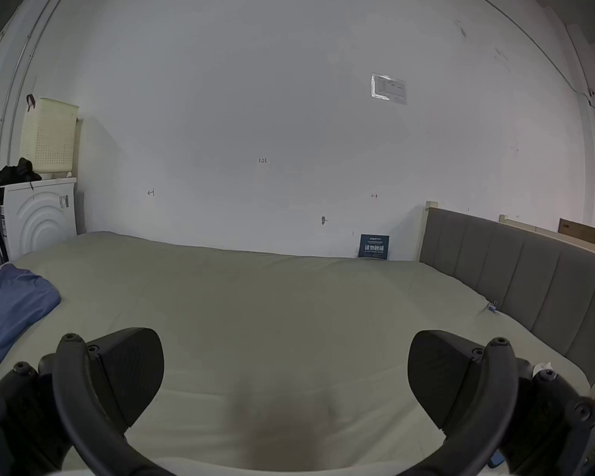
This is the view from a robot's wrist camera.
1. For this image, determine the depth of pixel [160, 150]. [cm]
99.6
2. closer one? pixel [151, 357] / pixel [357, 122]
pixel [151, 357]
3. Pixel [110, 218] is how far from the camera? [cm]
105.8
